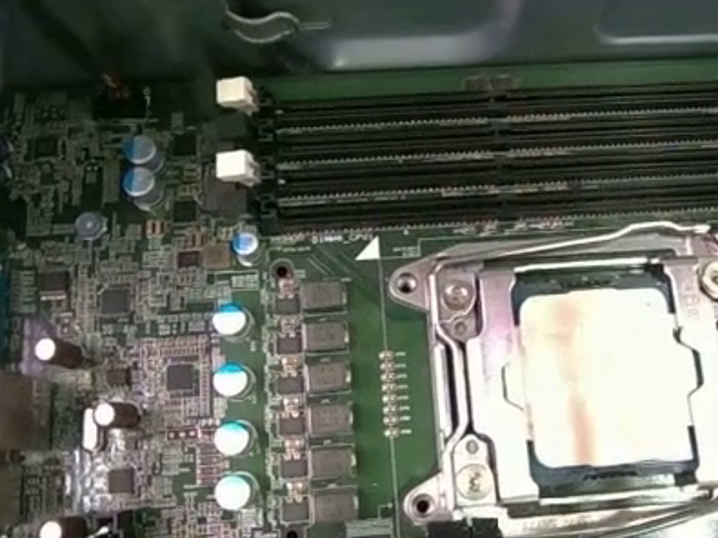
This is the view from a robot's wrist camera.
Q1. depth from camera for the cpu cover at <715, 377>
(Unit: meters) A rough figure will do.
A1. 0.17 m

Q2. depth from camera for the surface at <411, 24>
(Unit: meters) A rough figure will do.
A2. 0.19 m

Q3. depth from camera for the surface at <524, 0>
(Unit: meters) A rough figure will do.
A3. 0.18 m

